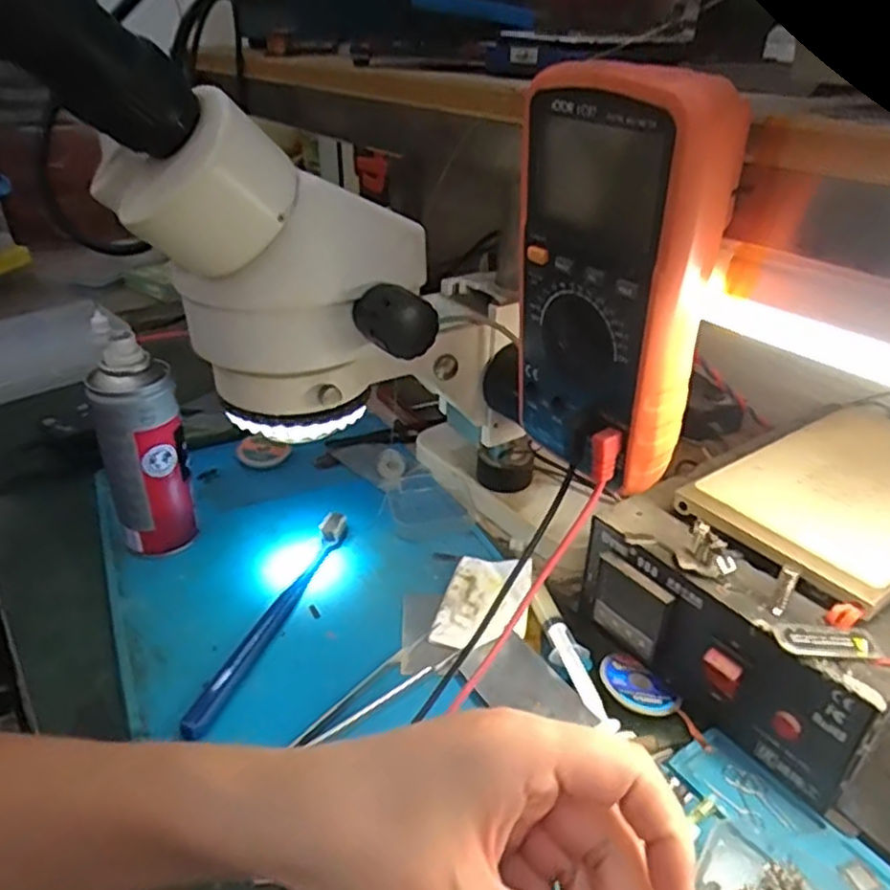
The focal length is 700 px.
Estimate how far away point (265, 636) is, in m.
0.432
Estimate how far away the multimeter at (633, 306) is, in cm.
30.9
